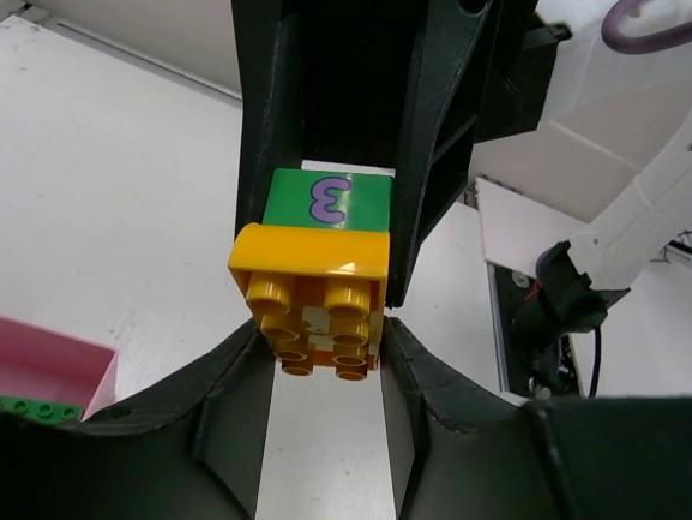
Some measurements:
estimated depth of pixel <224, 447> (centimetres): 8.6
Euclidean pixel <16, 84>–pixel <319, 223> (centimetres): 59.2
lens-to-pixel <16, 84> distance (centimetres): 53.1
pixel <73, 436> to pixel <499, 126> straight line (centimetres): 24.6
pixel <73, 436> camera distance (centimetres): 4.1
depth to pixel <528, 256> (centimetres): 71.9
